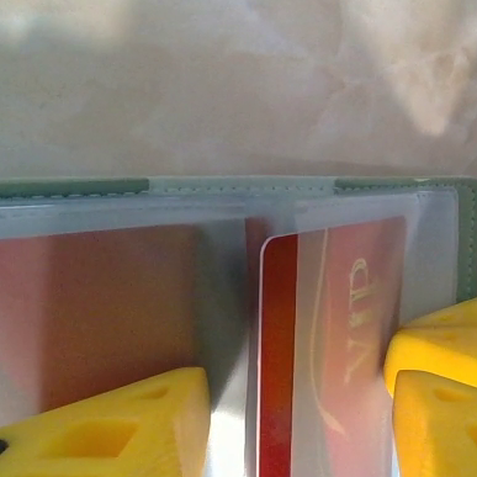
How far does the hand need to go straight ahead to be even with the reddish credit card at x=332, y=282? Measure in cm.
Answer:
2.2cm.
